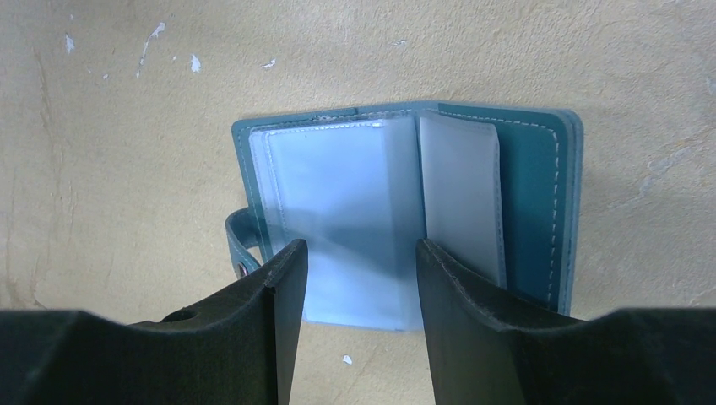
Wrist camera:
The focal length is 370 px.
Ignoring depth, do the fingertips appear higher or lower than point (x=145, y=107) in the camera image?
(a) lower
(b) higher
a
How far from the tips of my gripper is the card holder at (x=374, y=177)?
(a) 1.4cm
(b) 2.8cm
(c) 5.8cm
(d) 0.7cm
b
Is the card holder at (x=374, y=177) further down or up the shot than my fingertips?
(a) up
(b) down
a
